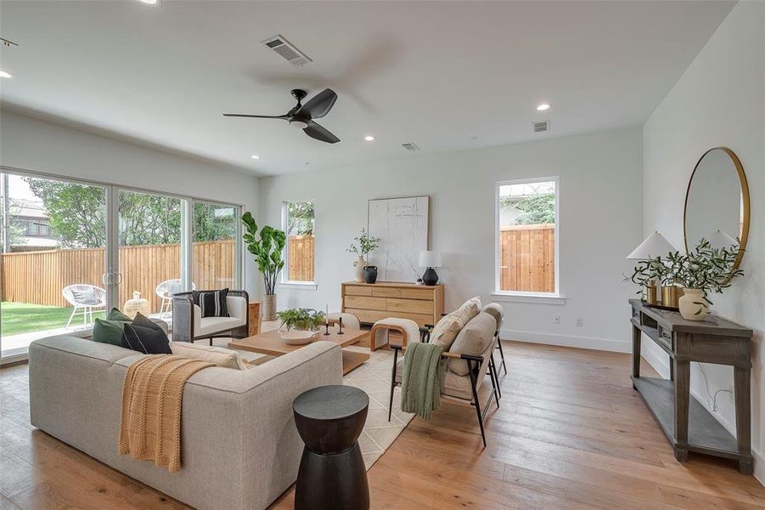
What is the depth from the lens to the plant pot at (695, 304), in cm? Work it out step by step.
Edges: (694, 289), (694, 321)
Actual size across the view ≈ 21.0 cm
Apparent size = 321 - 289 = 32 px
Focal length ≈ 340 px
Distance from the camera = focal length * actual size / apparent size = 340 * 21.0 / 32 = 223.1 cm
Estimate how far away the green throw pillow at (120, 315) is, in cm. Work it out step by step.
Edges: (106, 316), (132, 319)
Actual size across the view ≈ 19.6 cm
Apparent size = sqrt((132 - 106)^2 + (319 - 316)^2) = 26 px
Distance from the camera = focal length * actual size / apparent size = 340 * 19.6 / 26 = 256.3 cm
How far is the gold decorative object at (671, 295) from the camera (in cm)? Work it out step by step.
Edges: (672, 285), (672, 308)
Actual size across the view ≈ 18.1 cm
Apparent size = 308 - 285 = 23 px
Distance from the camera = focal length * actual size / apparent size = 340 * 18.1 / 23 = 267.6 cm
